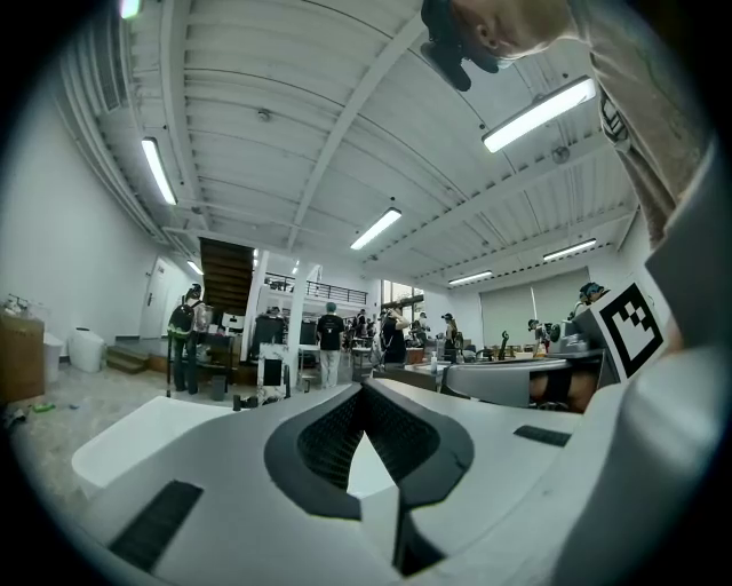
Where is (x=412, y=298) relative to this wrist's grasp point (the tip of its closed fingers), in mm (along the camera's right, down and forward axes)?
(1351, 101, 5043)

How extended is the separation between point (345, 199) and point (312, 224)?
2.913 ft

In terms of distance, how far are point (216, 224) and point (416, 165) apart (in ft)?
11.556

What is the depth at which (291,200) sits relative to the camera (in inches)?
87.12

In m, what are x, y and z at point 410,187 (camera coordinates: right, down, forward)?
(0.535, -1.348, 1.952)

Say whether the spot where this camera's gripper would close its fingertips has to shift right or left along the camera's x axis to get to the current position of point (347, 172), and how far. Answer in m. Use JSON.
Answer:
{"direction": "left", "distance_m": 0.252}

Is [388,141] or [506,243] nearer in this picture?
[388,141]

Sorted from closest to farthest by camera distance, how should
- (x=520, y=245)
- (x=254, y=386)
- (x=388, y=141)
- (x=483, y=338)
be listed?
1. (x=388, y=141)
2. (x=254, y=386)
3. (x=520, y=245)
4. (x=483, y=338)

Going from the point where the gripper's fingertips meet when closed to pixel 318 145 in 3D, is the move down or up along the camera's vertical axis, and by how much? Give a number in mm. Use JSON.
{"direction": "up", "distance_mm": 1581}

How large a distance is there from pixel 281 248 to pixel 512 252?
4794 mm

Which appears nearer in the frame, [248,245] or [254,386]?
[254,386]

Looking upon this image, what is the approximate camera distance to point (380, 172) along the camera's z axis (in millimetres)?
1763

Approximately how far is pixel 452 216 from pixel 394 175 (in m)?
1.077

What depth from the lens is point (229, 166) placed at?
1481mm

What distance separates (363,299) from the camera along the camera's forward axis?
517.7 cm

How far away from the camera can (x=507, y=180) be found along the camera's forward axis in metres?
1.535

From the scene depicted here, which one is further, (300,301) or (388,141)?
(300,301)

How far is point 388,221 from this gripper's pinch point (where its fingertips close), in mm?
2316

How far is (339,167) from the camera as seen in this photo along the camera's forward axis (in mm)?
1714

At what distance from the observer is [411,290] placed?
5.210 m

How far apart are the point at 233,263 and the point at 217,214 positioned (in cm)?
131.0

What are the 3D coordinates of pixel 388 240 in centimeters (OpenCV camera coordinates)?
(39.9, -101.8, 325.5)

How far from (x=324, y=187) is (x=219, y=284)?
3.703 meters

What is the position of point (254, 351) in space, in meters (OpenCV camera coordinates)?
(-2.179, 1.134, 2.869)

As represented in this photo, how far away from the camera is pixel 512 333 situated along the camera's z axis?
409.1 cm

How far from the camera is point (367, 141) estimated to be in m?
1.389

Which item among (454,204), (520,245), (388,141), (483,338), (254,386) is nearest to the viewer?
(388,141)
